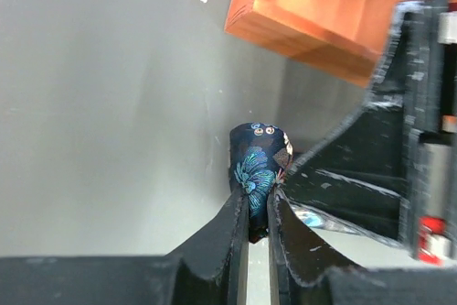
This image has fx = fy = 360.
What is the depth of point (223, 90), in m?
0.215
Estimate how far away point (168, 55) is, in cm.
20.2
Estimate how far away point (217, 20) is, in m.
0.210
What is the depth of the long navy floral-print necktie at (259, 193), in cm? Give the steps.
Real span ≈ 4.8 cm
Edges: (258, 240), (261, 124)
Span in pixels = √((261 − 258)² + (240 − 124)²) = 116 px
Distance = focal length × real span ÷ span in pixels = 360 × 4.8 ÷ 116 = 14.9 cm
